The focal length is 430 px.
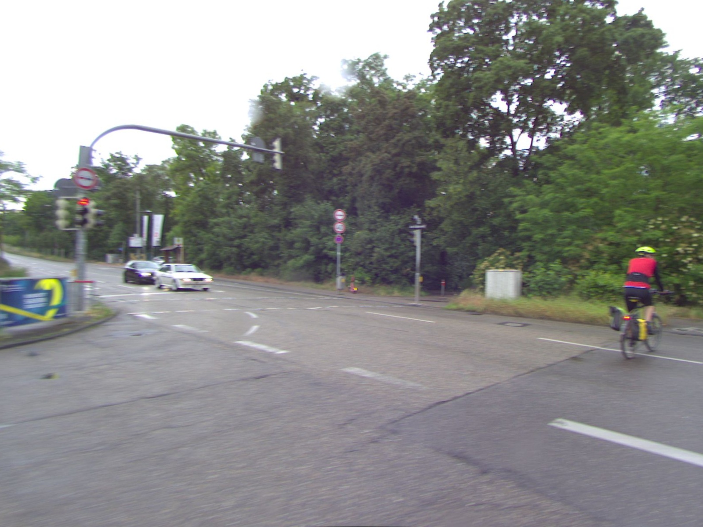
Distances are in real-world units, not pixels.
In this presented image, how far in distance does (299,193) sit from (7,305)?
30.7m

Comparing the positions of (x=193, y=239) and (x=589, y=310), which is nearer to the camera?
(x=589, y=310)

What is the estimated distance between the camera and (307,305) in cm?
1565

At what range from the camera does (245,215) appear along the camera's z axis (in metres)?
39.6

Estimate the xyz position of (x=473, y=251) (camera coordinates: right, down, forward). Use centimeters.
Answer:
(671, -64, 2363)

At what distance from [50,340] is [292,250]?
25.2 metres

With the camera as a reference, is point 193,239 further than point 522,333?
Yes

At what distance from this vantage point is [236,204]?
131 ft

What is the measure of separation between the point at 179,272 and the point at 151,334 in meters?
13.1

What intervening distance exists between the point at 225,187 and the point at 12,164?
54.7ft

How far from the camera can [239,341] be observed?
325 inches

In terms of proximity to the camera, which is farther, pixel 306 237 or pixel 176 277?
pixel 306 237

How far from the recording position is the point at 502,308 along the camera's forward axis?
14429mm

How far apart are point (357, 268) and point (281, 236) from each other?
8.98 meters

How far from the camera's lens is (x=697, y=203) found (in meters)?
18.6

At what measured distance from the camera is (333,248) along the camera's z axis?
98.6 feet

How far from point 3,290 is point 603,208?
2016 centimetres

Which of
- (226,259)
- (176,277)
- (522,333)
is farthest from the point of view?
(226,259)

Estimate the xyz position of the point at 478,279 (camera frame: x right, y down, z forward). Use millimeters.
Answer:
(6313, 760, 21320)

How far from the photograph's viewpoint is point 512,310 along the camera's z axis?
14088 millimetres

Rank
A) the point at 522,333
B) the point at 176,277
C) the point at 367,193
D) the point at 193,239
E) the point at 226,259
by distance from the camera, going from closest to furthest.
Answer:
the point at 522,333, the point at 176,277, the point at 367,193, the point at 226,259, the point at 193,239

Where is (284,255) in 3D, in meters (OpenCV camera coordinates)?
(-5.23, -0.62, 33.78)

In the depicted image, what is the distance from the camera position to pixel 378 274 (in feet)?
90.5
